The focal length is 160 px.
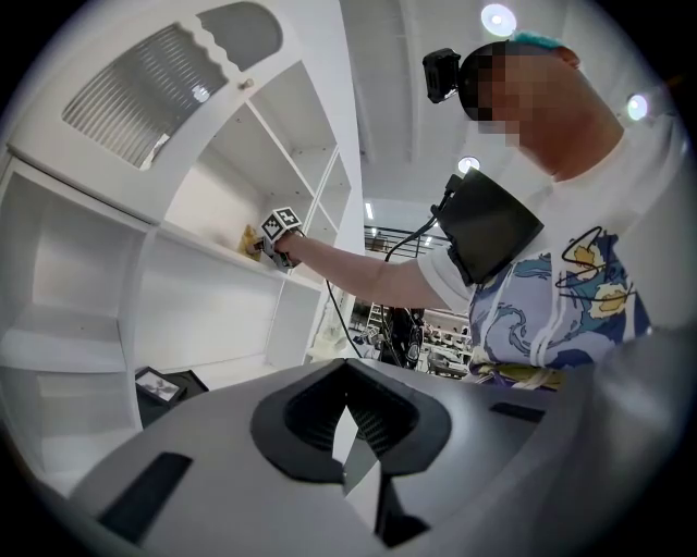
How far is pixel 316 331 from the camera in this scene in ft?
4.653

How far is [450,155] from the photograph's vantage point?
3.340 m

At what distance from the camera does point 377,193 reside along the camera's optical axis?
202.96 inches

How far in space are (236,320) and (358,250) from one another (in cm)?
186.5

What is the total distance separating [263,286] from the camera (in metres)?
0.752

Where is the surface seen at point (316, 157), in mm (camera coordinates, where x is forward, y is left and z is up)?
(640, 138, 545)

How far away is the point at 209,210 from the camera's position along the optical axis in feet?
1.435

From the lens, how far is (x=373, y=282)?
0.358 m

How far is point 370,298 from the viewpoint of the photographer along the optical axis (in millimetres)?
375

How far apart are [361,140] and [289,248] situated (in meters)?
5.126

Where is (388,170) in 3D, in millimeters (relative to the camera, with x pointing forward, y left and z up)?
(4372, -1245, 3246)

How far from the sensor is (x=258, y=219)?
641mm

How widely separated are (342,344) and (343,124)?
6.865 ft

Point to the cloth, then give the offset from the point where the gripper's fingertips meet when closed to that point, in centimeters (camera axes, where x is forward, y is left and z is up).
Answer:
[252, 237], offset (36.9, 31.2, 18.2)

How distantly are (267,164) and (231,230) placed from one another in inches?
10.86

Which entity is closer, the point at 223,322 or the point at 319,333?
the point at 223,322

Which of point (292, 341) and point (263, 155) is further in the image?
point (292, 341)

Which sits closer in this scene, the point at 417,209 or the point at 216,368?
the point at 216,368
